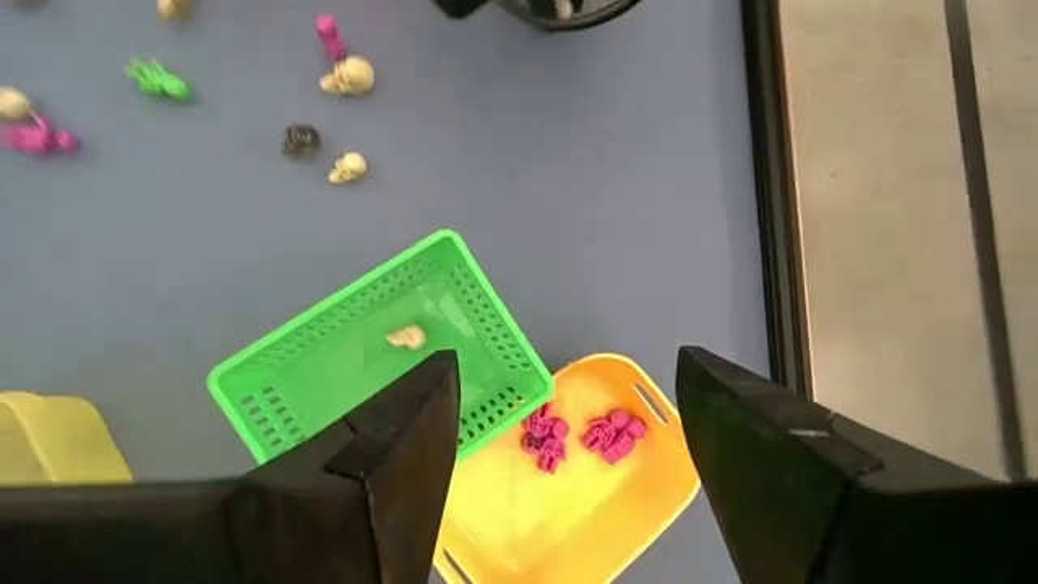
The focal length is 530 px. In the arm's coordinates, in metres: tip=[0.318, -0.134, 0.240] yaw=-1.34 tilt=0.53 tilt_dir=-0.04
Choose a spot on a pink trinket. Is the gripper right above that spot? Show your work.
Pink trinket: pixel (326, 25)
Going straight down, the gripper lands at: (474, 373)
Offset right in the picture ≈ -0.095 m
Offset up in the picture ≈ 0.206 m
Picture right, in the arm's axes = (cos(yaw), sin(yaw)) = (cos(-1.34), sin(-1.34)) = (0.229, -0.973)
Picture up, in the arm's axes = (-sin(yaw), cos(yaw)) = (0.973, 0.229)
Move = offset right × picture right + offset up × picture up = -0.095 × (0.229, -0.973) + 0.206 × (0.973, 0.229) = (0.179, 0.140) m
New position = tip + move = (0.318, -0.134) + (0.179, 0.140) = (0.497, 0.006) m
Distance to move = √(0.179² + 0.140²) = 0.227 m
Lined up (within 0.02 m)? 0.227 ≥ 0.02, so no
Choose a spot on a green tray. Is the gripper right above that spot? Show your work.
Green tray: pixel (318, 365)
Going straight down, the gripper lands at: (474, 373)
Offset right in the picture ≈ -0.097 m
Offset up in the picture ≈ 0.004 m
Picture right, in the arm's axes = (cos(yaw), sin(yaw)) = (cos(-1.34), sin(-1.34)) = (0.229, -0.973)
Picture up, in the arm's axes = (-sin(yaw), cos(yaw)) = (0.973, 0.229)
Move = offset right × picture right + offset up × picture up = -0.097 × (0.229, -0.973) + 0.004 × (0.973, 0.229) = (-0.018, 0.095) m
New position = tip + move = (0.318, -0.134) + (-0.018, 0.095) = (0.300, -0.039) m
Distance to move = √((-0.018)² + 0.095²) = 0.097 m
Lined up (within 0.02 m)? 0.097 ≥ 0.02, so no
